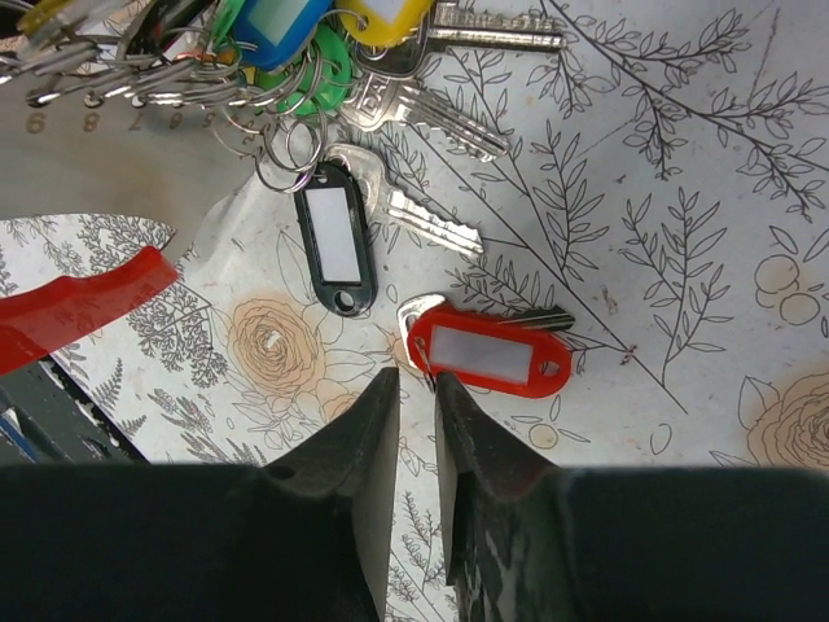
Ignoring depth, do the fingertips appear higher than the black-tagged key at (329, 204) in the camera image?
No.

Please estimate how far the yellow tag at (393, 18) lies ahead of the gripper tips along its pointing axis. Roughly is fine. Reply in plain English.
2 in more.

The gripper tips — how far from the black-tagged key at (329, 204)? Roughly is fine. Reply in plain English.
Approximately 2 in.

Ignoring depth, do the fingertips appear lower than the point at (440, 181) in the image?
Yes.

